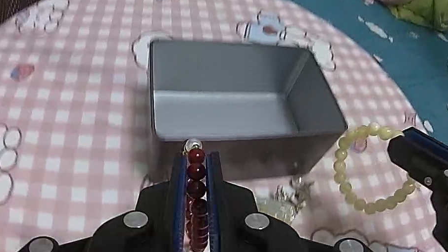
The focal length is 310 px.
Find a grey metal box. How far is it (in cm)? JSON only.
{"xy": [264, 107], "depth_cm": 30.0}
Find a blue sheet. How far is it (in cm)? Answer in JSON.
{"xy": [445, 82], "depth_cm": 92.6}
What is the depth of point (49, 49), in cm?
30.7
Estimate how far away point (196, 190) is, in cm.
10.5
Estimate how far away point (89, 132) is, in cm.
24.9
